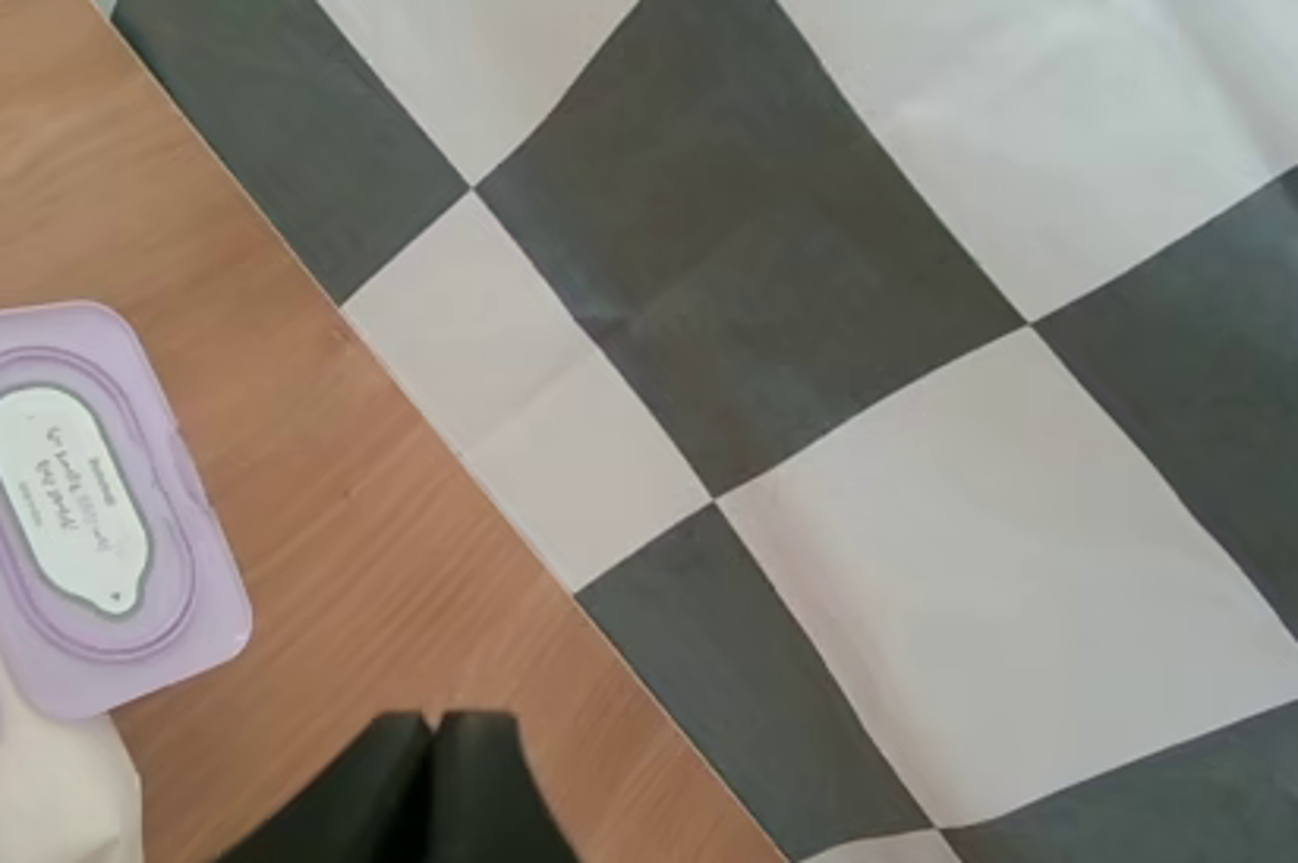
check: width of the small white label located at (58, 477) < 4 cm? Write 1 for yes and 0 for no.

1

Need to know how long the small white label located at (58, 477) is before moving on. Round it.

7 cm.

